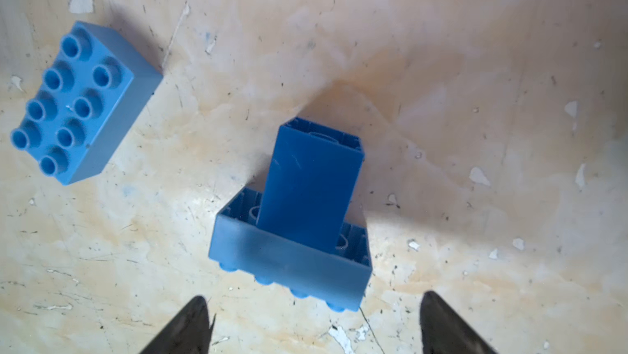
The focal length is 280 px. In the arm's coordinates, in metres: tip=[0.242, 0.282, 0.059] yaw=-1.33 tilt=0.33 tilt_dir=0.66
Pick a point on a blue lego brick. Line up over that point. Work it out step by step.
Blue lego brick: pixel (101, 81)
Spot straight below the gripper: (319, 286)
Gap right in the image ≈ -0.092 m
Gap up in the image ≈ 0.074 m
Image right, in the arm's axes = (cos(yaw), sin(yaw)) = (cos(-1.33), sin(-1.33)) = (0.238, -0.971)
Image up, in the arm's axes = (-sin(yaw), cos(yaw)) = (0.971, 0.238)
Move = gap right * image right + gap up * image up = -0.092 * (0.238, -0.971) + 0.074 * (0.971, 0.238) = (0.050, 0.107) m
Target = tip + move = (0.242, 0.282) + (0.050, 0.107) = (0.292, 0.389) m
Length of the move = sqrt(0.050^2 + 0.107^2) = 0.118 m
Already lined up (within 0.02 m)? 0.118 >= 0.02, so no
